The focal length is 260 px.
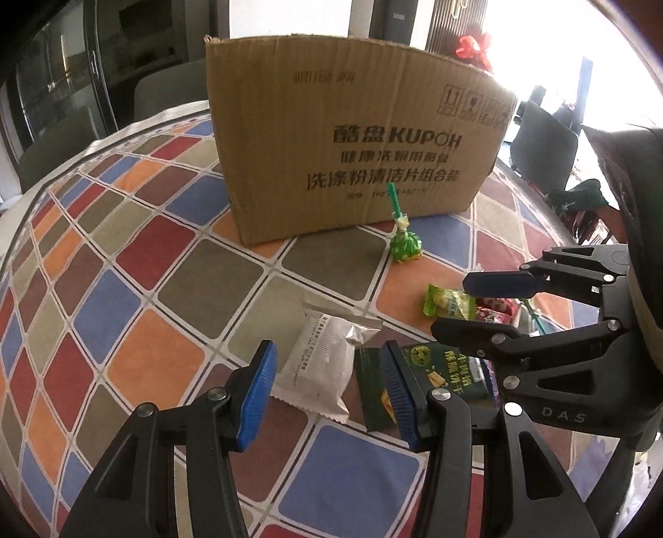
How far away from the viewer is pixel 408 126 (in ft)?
0.45

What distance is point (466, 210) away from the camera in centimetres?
23.7

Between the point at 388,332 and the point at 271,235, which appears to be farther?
the point at 271,235

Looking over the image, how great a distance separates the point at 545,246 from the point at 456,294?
209 mm

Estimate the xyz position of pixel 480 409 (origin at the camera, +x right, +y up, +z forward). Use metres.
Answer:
(0.052, -0.044, 0.068)

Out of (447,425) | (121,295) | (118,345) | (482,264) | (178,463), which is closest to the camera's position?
(447,425)

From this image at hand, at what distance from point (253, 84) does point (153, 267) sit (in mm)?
167

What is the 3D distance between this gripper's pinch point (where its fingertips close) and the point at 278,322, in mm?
49

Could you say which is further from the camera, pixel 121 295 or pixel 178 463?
pixel 121 295

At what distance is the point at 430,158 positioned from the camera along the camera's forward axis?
16.5 centimetres

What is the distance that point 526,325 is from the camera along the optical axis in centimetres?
17.6

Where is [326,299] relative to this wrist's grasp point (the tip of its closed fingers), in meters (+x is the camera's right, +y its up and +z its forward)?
(-0.001, 0.022, 0.048)

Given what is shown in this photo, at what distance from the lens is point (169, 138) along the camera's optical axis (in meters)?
0.32

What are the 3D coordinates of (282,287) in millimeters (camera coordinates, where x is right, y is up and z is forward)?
(-33, -4, 181)

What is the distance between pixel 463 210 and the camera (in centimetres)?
23.9

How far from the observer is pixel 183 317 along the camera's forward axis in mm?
161

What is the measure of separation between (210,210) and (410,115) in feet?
0.63

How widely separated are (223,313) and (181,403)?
70mm

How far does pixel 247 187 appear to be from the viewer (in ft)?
0.48

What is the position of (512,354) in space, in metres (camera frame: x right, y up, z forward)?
(0.079, -0.031, 0.085)

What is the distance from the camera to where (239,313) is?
167 mm

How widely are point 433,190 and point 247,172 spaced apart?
6.01 inches

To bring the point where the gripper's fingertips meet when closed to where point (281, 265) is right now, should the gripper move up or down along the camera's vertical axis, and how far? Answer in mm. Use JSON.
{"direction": "up", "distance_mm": 47}

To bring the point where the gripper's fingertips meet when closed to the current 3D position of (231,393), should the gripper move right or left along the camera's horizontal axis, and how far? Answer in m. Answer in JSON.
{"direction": "left", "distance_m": 0.033}

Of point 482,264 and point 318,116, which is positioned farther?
point 482,264

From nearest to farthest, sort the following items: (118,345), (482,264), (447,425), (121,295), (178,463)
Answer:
1. (447,425)
2. (178,463)
3. (118,345)
4. (121,295)
5. (482,264)

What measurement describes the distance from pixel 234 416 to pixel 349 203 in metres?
0.16
